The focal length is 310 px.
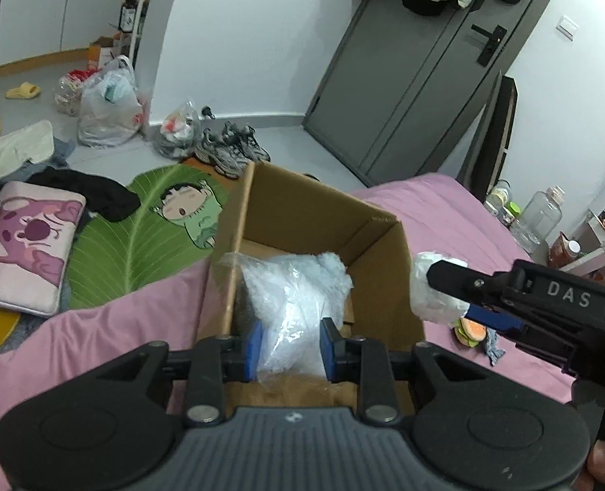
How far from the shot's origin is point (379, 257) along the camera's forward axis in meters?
0.300

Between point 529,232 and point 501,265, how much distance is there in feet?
1.200

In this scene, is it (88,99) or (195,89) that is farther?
(195,89)

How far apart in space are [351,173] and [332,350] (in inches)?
59.67

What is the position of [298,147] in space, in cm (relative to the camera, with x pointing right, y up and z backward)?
(-2.0, 49.7, -150.1)

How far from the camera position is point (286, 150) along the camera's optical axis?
143.3cm

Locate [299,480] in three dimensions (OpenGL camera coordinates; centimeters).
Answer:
(0.0, -4.0, -4.1)

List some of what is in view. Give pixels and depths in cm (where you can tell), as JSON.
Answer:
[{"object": "pink cushion", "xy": [22, 245]}, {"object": "green leaf rug", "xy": [133, 233], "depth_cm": 78.2}, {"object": "grey door", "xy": [411, 73], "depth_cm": 117.0}, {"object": "open cardboard box", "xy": [382, 266], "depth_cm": 29.2}]

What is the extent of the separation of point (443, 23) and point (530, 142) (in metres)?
0.625

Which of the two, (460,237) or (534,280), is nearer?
(534,280)

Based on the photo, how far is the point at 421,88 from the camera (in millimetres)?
1171

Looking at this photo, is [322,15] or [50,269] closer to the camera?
[50,269]

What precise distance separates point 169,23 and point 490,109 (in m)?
1.059

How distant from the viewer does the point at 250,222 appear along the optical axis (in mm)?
291

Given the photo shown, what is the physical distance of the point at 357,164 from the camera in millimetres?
1542

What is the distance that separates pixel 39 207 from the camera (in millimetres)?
581

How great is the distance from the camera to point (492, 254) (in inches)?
21.37

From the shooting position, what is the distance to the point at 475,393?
0.061 meters
